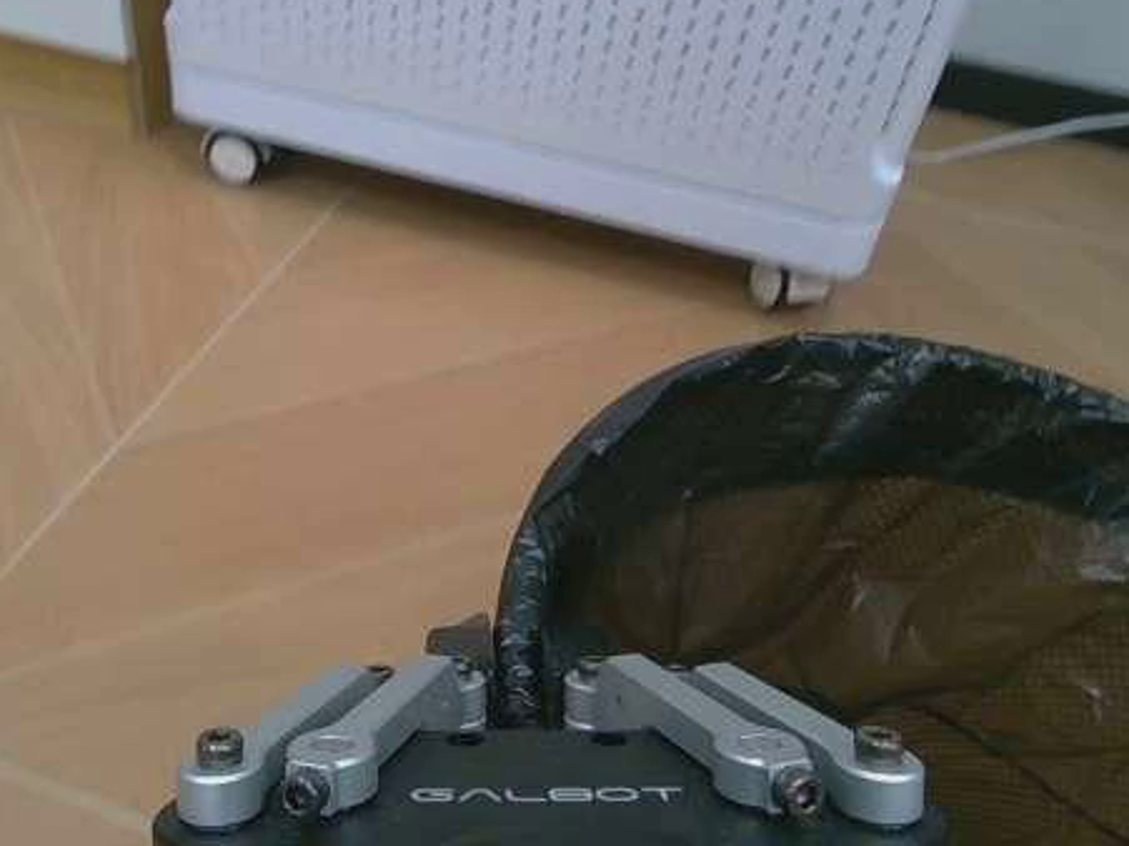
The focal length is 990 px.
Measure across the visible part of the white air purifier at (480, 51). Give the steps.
True span ≈ 56.0 cm
Edges: (171, 51), (947, 51)
Span in the image = 947 − 171 = 776 px
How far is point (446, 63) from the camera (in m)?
0.709
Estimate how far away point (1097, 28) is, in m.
1.022
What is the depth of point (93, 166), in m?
0.849
